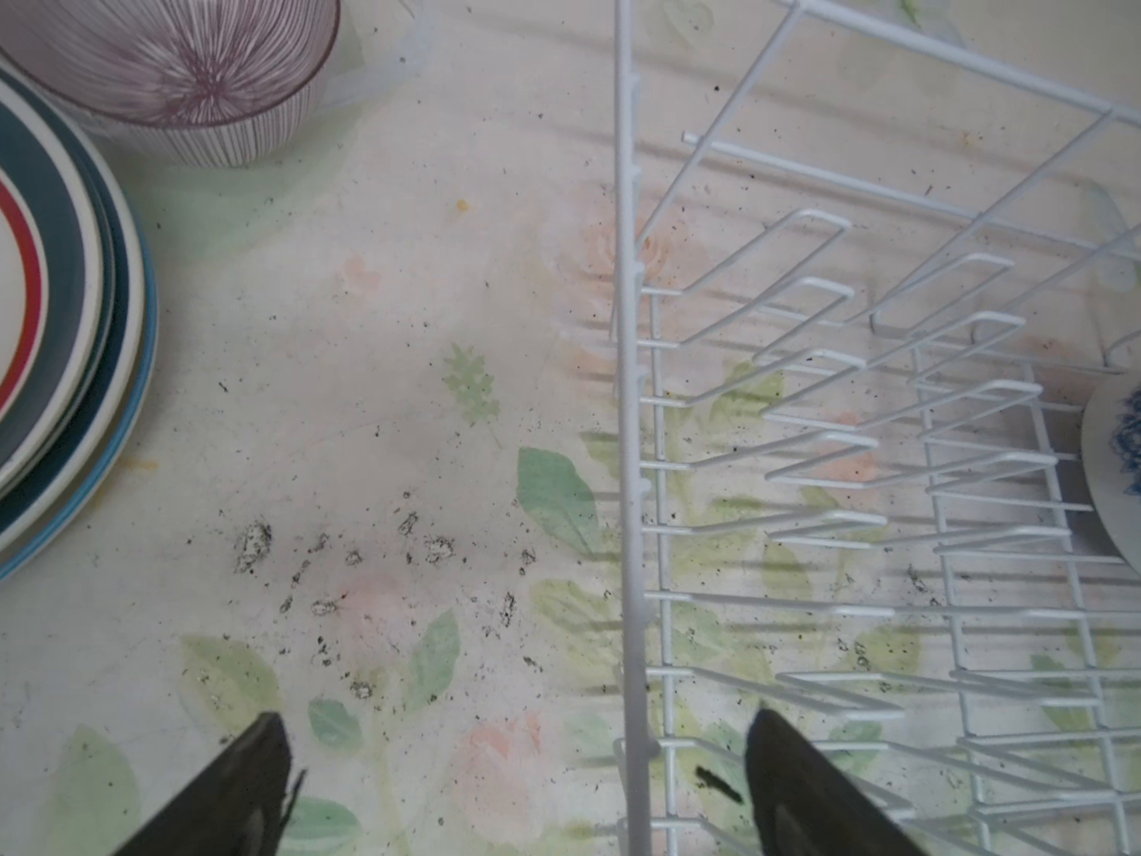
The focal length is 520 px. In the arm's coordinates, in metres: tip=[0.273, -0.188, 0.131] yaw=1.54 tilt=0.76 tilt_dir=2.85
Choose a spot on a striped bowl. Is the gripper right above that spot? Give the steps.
Striped bowl: pixel (195, 82)
Going straight down, the gripper lands at: (442, 670)
Gap right in the image ≈ -0.113 m
Gap up in the image ≈ 0.220 m
Image right, in the arm's axes = (cos(yaw), sin(yaw)) = (cos(1.54), sin(1.54)) = (0.031, 1.000)
Image up, in the arm's axes = (-sin(yaw), cos(yaw)) = (-1.000, 0.031)
Move = gap right × image right + gap up × image up = -0.113 × (0.031, 1.000) + 0.220 × (-1.000, 0.031) = (-0.224, -0.106) m
Goal = tip + move = (0.273, -0.188) + (-0.224, -0.106) = (0.049, -0.294) m
Distance to move = √((-0.224)² + (-0.106)²) = 0.248 m
Lined up (within 0.02 m)? 0.248 ≥ 0.02, so no
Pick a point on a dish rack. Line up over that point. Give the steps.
Dish rack: pixel (1094, 741)
Going straight down, the gripper lands at: (442, 670)
Gap right in the image ≈ 0.345 m
Gap up in the image ≈ -0.043 m
Image right, in the arm's axes = (cos(yaw), sin(yaw)) = (cos(1.54), sin(1.54)) = (0.031, 1.000)
Image up, in the arm's axes = (-sin(yaw), cos(yaw)) = (-1.000, 0.031)
Move = gap right × image right + gap up × image up = 0.345 × (0.031, 1.000) + (-0.043) × (-1.000, 0.031) = (0.054, 0.344) m
Goal = tip + move = (0.273, -0.188) + (0.054, 0.344) = (0.327, 0.156) m
Distance to move = √(0.054² + 0.344²) = 0.348 m
Lined up already (within 0.02 m)? 0.348 ≥ 0.02, so no
